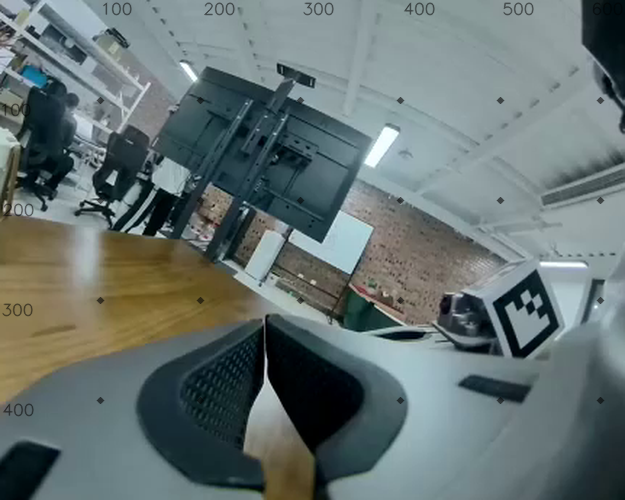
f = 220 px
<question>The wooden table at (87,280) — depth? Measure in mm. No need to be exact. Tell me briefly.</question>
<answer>Estimated at 218 millimetres.</answer>
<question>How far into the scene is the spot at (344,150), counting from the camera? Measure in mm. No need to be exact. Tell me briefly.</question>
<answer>That's 1125 millimetres.</answer>
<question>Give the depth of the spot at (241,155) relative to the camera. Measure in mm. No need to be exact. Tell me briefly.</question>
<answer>Approximately 991 millimetres.</answer>
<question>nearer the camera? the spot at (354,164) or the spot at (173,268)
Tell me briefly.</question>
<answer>The spot at (173,268), it seems.</answer>
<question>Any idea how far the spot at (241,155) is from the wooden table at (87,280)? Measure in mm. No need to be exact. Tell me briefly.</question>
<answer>Straight line: 940 millimetres.</answer>
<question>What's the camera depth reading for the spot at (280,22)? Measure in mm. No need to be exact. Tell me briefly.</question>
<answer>Roughly 1465 millimetres from the viewpoint.</answer>
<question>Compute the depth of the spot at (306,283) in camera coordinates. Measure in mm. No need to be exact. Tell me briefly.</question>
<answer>Looks like 3612 millimetres.</answer>
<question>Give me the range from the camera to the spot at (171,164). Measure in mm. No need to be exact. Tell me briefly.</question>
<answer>Looks like 1314 millimetres.</answer>
